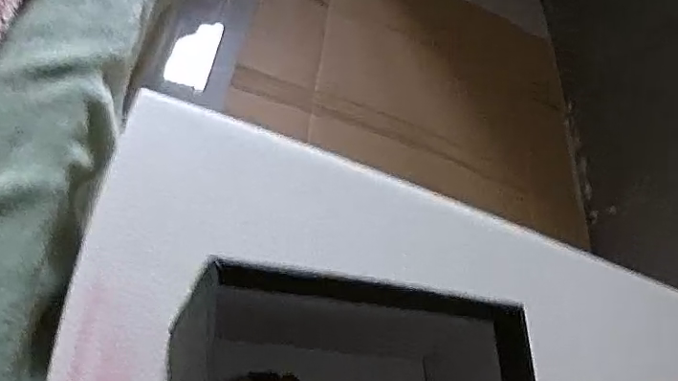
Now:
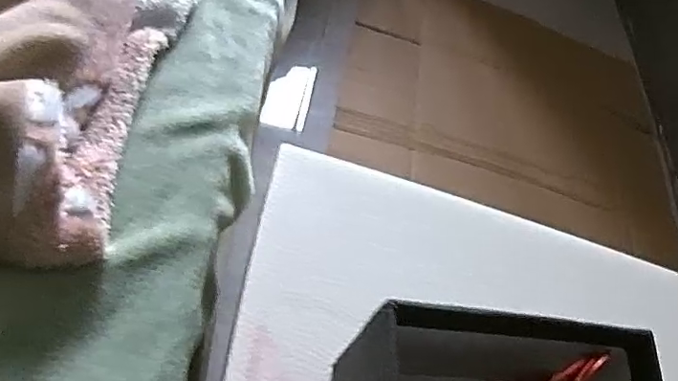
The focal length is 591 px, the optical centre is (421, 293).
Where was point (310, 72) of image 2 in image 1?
[216, 29]
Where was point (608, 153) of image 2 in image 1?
[514, 127]
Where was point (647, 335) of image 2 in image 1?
[517, 309]
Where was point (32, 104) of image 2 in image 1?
out of view
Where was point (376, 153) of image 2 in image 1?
[273, 114]
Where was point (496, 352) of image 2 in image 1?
[346, 321]
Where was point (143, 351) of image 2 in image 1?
out of view
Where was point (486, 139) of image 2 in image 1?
[388, 105]
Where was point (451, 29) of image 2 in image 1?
out of view
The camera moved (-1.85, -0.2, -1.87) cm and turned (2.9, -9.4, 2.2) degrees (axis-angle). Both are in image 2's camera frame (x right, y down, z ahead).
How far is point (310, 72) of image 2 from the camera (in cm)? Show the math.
Match in image 1: (216, 29)
Lens distortion: too large to triangulate
Depth: about 87.0 cm
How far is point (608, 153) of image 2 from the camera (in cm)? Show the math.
Match in image 1: (514, 127)
Lens distortion: too large to triangulate
Depth: about 106.6 cm
